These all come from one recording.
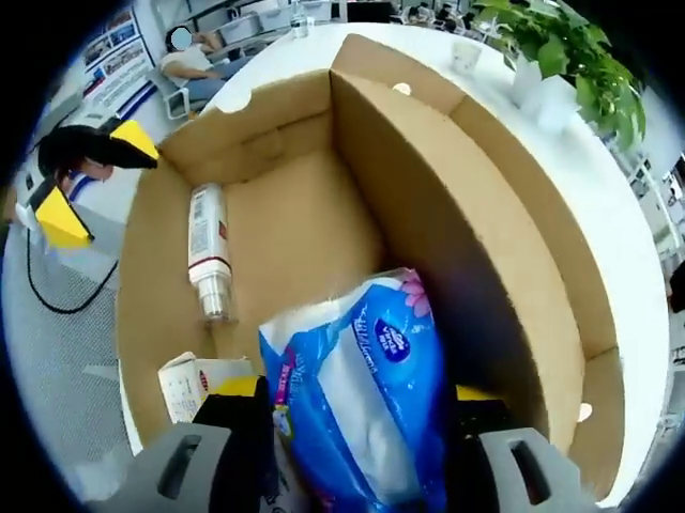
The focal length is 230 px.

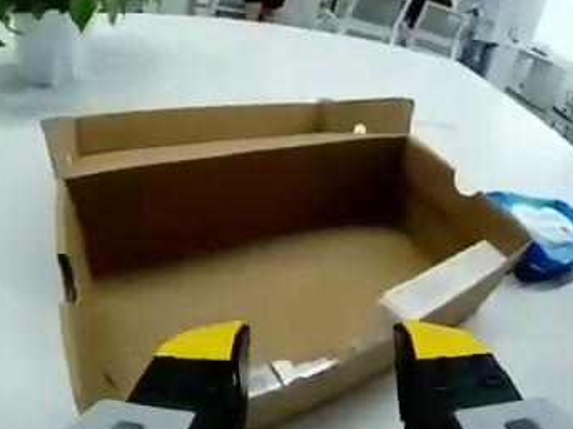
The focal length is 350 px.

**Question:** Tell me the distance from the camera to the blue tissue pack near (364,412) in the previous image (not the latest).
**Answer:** 7.8 centimeters

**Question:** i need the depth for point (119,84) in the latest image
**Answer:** 49.0 centimeters

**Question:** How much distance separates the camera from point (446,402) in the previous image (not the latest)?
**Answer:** 8.1 centimeters

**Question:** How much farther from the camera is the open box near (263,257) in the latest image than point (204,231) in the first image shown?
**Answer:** 14.7 centimeters

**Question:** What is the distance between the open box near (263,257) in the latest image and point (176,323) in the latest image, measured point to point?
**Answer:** 9.1 centimeters

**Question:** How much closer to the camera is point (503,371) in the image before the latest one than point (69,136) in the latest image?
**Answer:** 20.4 centimeters

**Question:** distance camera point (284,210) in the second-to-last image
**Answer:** 17.6 centimeters

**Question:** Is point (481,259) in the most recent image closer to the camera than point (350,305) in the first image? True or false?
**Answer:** false

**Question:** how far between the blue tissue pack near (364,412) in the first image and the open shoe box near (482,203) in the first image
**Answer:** 9.9 centimeters

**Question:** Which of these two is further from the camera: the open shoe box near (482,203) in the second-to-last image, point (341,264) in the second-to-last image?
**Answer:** point (341,264) in the second-to-last image

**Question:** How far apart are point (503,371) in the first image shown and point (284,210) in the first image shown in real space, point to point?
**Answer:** 18.3 centimeters

